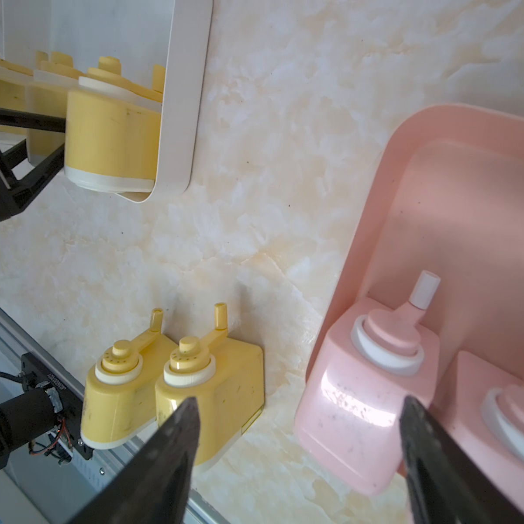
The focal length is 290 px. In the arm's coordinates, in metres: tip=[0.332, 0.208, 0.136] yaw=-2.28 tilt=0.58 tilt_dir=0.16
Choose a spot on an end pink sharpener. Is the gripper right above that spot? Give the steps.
End pink sharpener: pixel (380, 352)
Spot straight below the gripper: (344, 359)
Offset right in the picture: about 0.015 m
Offset up in the picture: about 0.005 m
Picture right, in the arm's axes = (cos(yaw), sin(yaw)) = (cos(-2.28), sin(-2.28)) = (-0.651, -0.759)
Picture up, in the arm's axes = (-sin(yaw), cos(yaw)) = (0.759, -0.651)
Move = offset right * picture right + offset up * picture up = 0.015 * (-0.651, -0.759) + 0.005 * (0.759, -0.651) = (-0.006, -0.015) m
Goal = tip + move = (0.332, 0.208) + (-0.006, -0.015) = (0.326, 0.193) m
Length of the move = sqrt((-0.006)^2 + (-0.015)^2) = 0.016 m
Lined up (within 0.02 m)? 0.016 < 0.02, so yes
